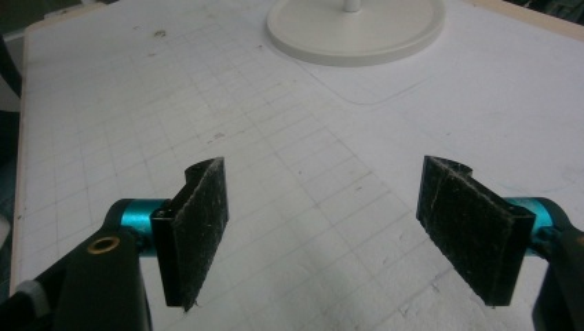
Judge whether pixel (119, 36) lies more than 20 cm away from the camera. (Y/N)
Y

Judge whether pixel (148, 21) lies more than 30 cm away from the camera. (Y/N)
Y

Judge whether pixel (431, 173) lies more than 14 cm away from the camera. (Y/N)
N

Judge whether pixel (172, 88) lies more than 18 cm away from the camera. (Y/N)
Y

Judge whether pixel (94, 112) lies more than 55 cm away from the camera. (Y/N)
N

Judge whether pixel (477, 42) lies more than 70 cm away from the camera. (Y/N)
N

